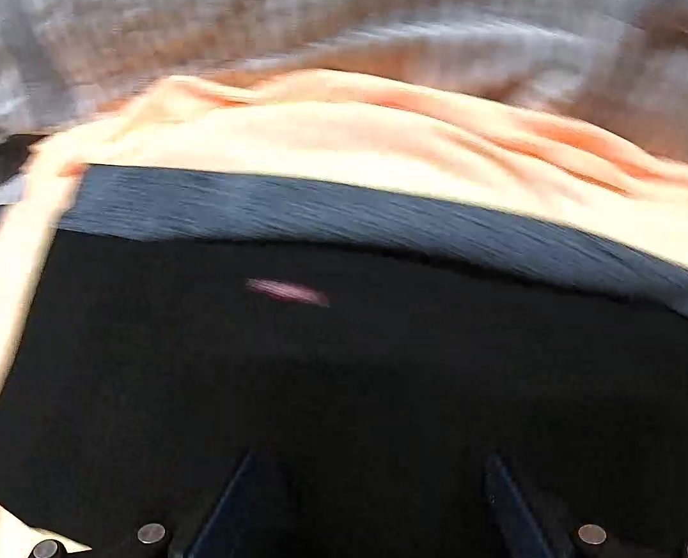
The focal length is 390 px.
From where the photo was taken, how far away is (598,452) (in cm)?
13.2

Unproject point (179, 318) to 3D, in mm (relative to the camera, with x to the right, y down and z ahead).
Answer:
(-75, 16, 168)

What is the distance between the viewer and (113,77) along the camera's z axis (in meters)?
0.237

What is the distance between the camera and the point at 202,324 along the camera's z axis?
0.166m

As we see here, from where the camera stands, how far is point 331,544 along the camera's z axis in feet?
0.396

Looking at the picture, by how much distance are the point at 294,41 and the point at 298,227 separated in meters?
0.141

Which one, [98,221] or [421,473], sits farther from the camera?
[98,221]

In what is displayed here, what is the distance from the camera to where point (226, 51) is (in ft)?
0.746

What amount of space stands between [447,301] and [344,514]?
0.099 metres

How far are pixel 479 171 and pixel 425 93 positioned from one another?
0.193ft

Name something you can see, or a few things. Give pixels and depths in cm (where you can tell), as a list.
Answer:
- blue-grey patterned band (431, 221)
- peach cloth (431, 150): 21.3 cm
- pants (369, 373): 15.3 cm

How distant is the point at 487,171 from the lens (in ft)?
0.686

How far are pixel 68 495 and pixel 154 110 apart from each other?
26.8 centimetres

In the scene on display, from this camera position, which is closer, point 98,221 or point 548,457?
point 548,457

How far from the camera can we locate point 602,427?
13.8cm

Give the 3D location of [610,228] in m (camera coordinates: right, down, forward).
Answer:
(0.152, -0.036, 0.191)

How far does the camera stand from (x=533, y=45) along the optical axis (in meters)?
0.199

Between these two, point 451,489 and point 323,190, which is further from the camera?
point 323,190
